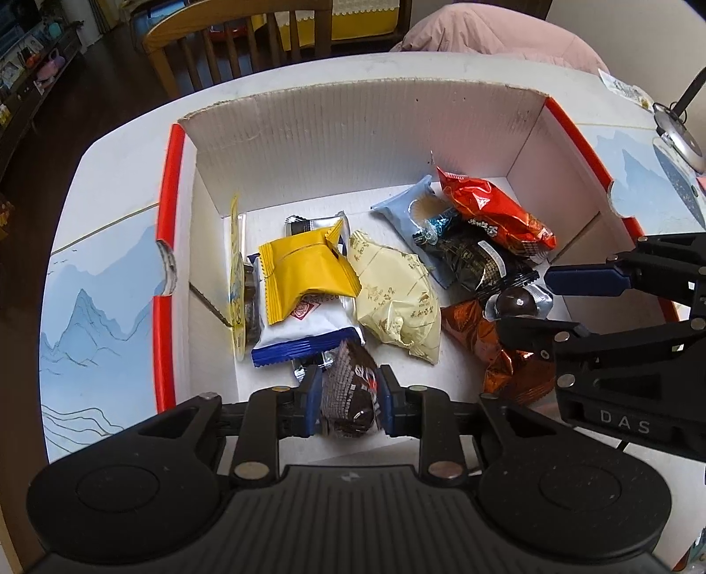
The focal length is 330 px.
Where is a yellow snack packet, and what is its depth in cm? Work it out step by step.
Position in the image: (302, 264)
Edge pixels: (265, 284), (346, 259)
Span in pixels = √((346 - 265)² + (284 - 259)²) = 85 px
Physical span ≈ 5.0 cm
Distance = focal length · physical span / span in pixels = 330 · 5.0 / 85 = 19.4 cm
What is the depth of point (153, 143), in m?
0.302
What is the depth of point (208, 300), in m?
0.184
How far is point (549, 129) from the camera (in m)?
0.204
